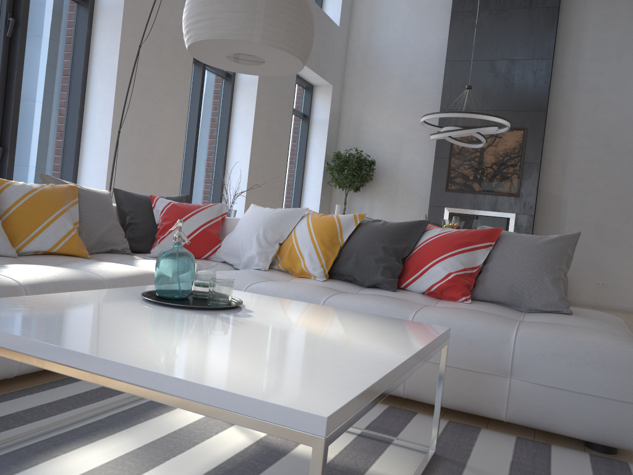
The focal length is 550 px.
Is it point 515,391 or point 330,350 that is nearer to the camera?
point 330,350

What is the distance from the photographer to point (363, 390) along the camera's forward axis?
102 cm

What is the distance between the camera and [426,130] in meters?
8.71

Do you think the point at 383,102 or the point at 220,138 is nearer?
the point at 220,138

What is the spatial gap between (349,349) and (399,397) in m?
1.26

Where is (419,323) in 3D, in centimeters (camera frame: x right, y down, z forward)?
(35, 29, 187)

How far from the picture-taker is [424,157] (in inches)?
343

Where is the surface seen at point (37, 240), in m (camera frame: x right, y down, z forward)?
(-1.39, 0.02, 2.73)

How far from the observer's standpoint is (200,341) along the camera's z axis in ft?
4.15

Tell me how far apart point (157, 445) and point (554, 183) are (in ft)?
24.7

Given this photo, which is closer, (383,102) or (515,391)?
(515,391)

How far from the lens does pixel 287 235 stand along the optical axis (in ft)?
10.9

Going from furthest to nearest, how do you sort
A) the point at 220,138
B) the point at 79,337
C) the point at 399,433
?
1. the point at 220,138
2. the point at 399,433
3. the point at 79,337

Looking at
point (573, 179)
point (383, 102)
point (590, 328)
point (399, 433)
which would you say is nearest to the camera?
point (399, 433)

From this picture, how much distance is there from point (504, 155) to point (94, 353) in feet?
25.1

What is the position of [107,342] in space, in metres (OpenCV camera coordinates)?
(-0.44, 0.22, 1.16)

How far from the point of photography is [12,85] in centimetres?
424

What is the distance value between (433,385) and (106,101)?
383 centimetres

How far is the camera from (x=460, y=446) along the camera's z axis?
1.95 m

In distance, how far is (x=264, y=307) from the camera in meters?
1.85

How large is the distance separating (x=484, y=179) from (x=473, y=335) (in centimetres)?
622

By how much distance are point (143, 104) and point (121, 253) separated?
2210 millimetres

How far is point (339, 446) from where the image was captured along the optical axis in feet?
6.02
